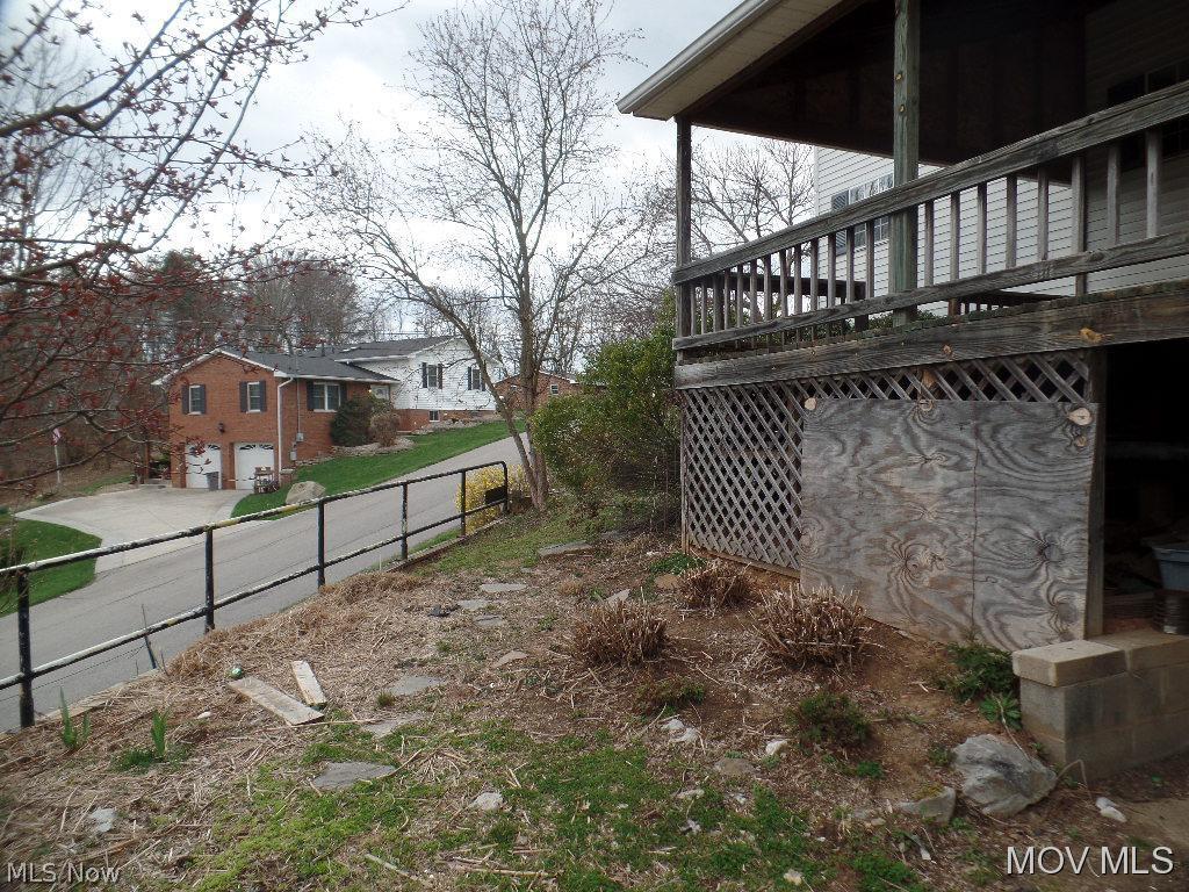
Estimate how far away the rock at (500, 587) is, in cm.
645.0
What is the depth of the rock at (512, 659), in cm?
463.0
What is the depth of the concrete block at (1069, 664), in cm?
319.1
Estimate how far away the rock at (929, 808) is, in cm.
286.0
